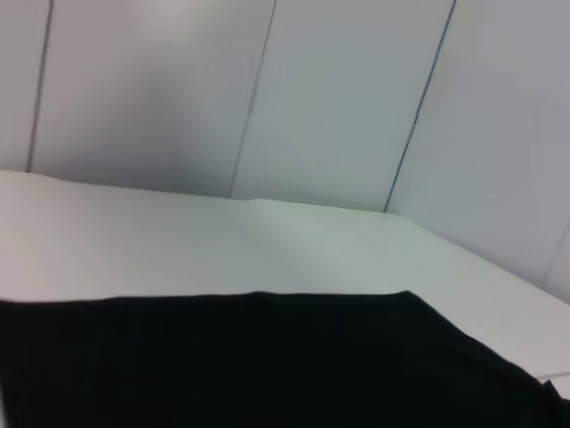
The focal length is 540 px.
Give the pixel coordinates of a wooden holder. no wooden holder visible
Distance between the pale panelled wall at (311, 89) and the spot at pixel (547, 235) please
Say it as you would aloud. fifty centimetres
